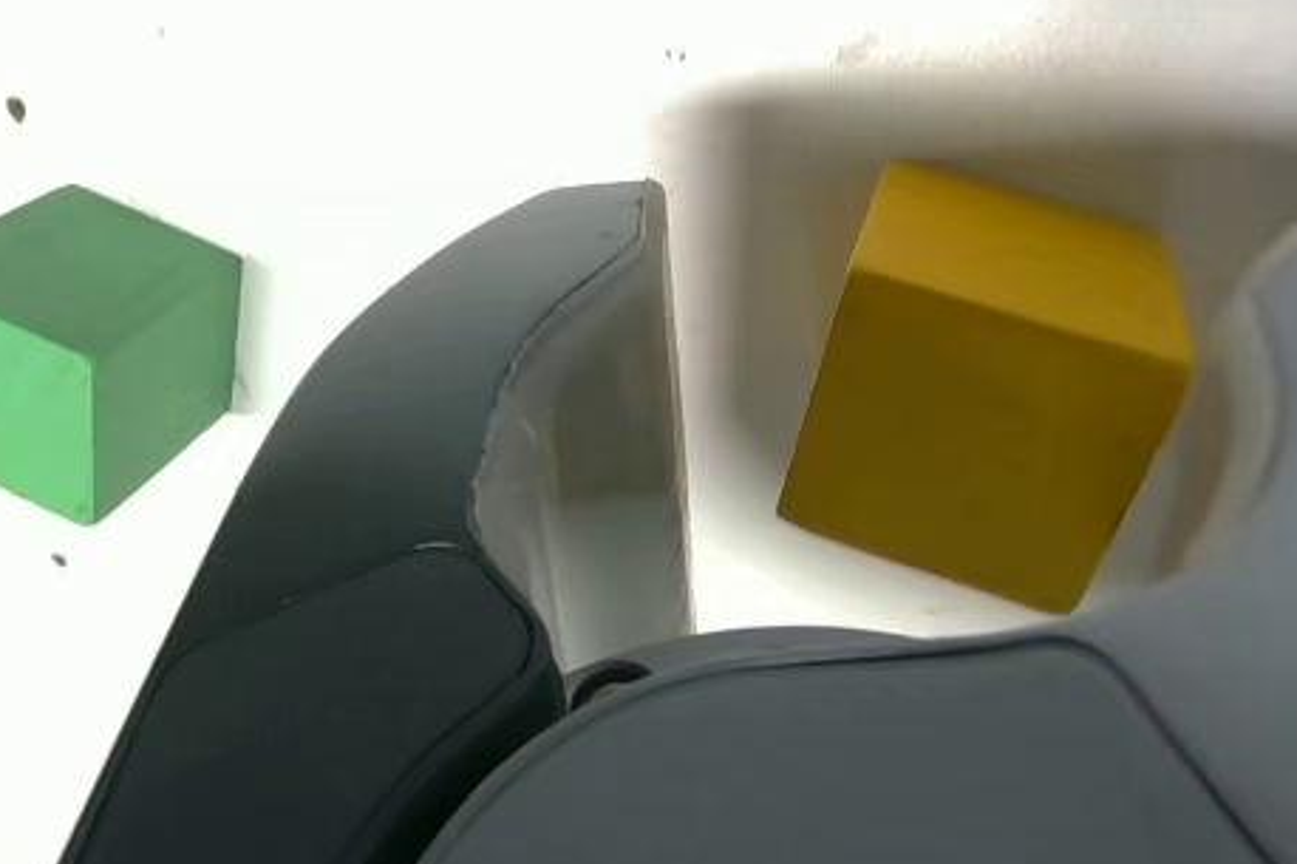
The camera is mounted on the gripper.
1. Does the width of the yellow cube at (1001, 395) exceed 9 centimeters?
(a) Yes
(b) No
(b)
2. The yellow cube at (1001, 395) doesn't move. Which way, right or left, does the green cube at (69, 352) need to travel in the image to reach it?
(a) right
(b) left
(a)
